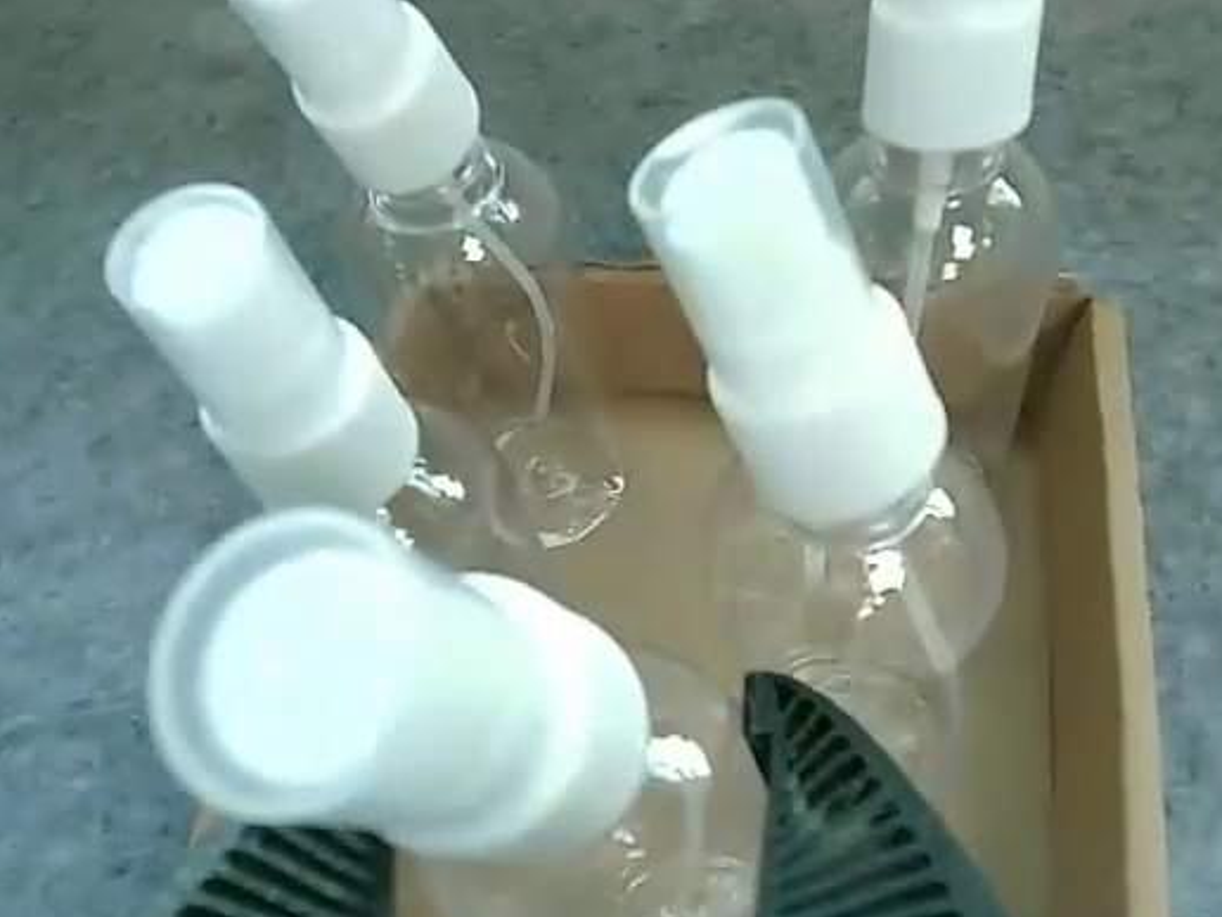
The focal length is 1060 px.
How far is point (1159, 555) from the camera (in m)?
0.227
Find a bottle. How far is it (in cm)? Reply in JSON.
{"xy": [458, 240], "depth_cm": 17.2}
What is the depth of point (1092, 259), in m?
0.271
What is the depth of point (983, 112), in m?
0.144
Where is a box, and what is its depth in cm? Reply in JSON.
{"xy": [1059, 818], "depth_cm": 19.8}
